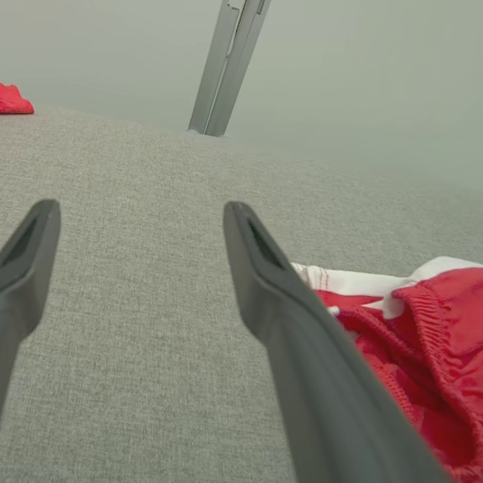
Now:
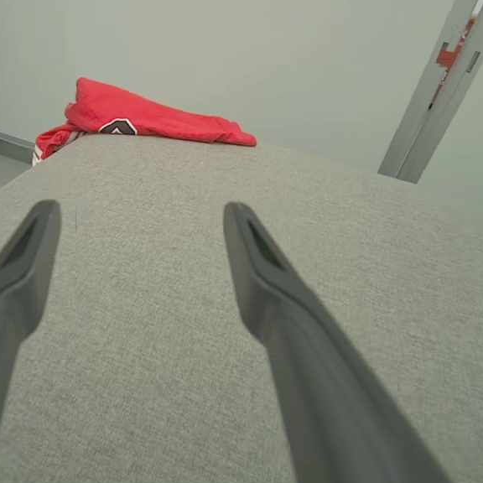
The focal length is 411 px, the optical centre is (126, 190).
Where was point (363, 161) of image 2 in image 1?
[170, 117]
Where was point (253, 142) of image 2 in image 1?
[29, 108]
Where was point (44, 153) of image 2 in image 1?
out of view
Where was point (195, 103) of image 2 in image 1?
out of view
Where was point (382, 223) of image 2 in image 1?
[156, 194]
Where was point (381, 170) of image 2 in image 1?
[191, 125]
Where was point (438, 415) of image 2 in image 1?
[182, 453]
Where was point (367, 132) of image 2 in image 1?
[175, 82]
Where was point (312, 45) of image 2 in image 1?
out of view
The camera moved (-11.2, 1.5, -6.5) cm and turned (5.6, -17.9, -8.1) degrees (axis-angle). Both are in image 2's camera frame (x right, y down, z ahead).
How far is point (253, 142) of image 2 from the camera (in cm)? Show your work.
In image 1: (29, 108)
Lens distortion: small
Without the rotation = (29, 108) rotated by (-5.6, 17.9, 8.1) degrees = (169, 147)
Disparity in x = 169 - 253 = -84 px
Pixels from centre = 169 - 126 = 43 px
Depth = (focal length * move right - pixels from centre * move ahead) / disparity = (411 * (-11.2) - 43 * (-6.5)) / (-84) = (-4603.2 - (-279.5)) / (-84) = -4323.7 / (-84) = 51.5 cm
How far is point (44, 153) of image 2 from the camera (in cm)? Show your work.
In image 1: out of view, so can't triangulate
Estimated depth ≈ 56.4 cm
